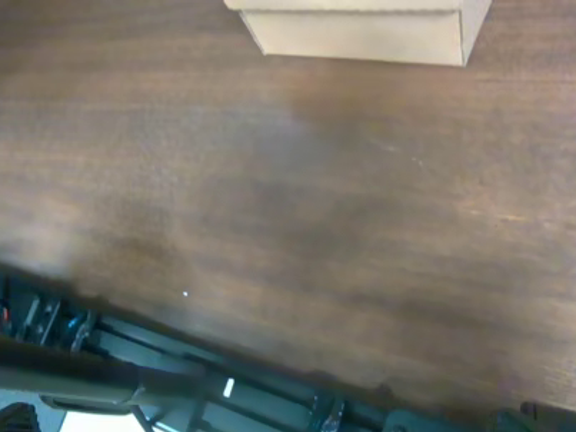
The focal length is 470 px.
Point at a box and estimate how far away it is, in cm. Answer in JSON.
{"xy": [400, 30], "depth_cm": 35.0}
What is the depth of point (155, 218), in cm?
44.0
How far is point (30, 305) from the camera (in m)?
0.43
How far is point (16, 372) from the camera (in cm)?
21.6
